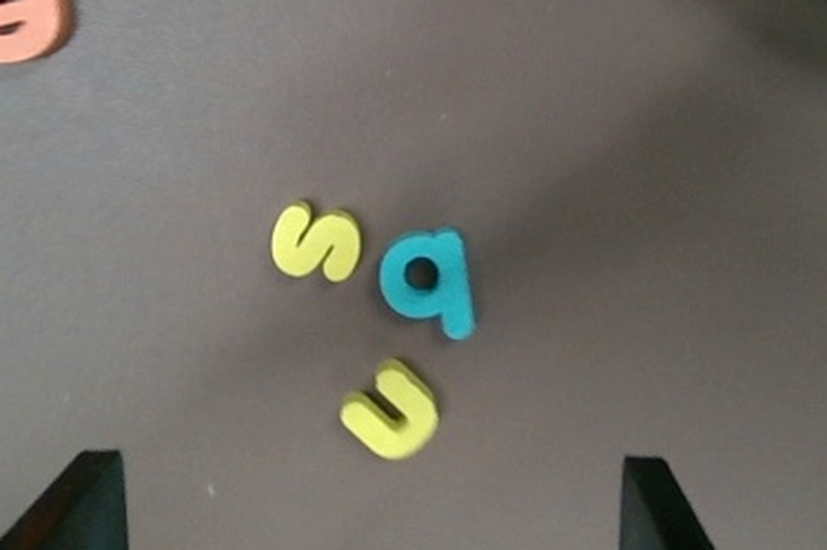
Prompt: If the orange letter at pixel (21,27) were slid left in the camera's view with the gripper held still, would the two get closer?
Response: no

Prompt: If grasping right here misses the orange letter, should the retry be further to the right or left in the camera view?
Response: left

